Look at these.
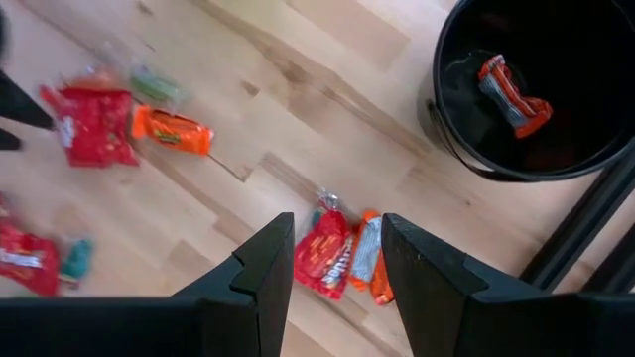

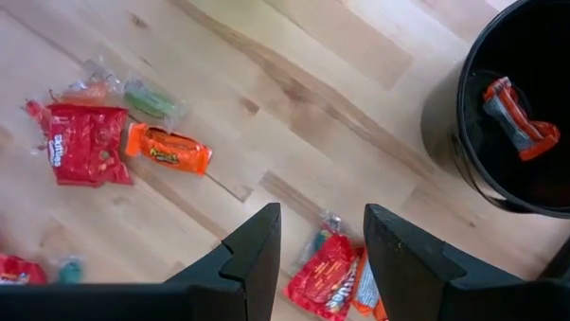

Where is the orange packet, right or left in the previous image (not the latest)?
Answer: left
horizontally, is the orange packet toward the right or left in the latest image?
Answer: left
